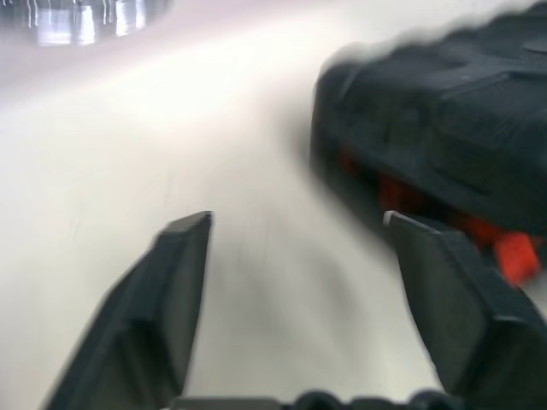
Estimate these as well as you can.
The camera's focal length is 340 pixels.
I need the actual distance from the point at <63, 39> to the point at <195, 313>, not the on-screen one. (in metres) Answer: 0.318 metres
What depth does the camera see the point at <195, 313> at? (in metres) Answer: 0.081 metres
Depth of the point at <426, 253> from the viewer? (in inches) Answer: 3.2 inches
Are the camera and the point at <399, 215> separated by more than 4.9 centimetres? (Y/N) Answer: Y
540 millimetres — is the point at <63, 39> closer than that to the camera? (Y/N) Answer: Y
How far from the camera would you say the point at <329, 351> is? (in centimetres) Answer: 13.0 centimetres
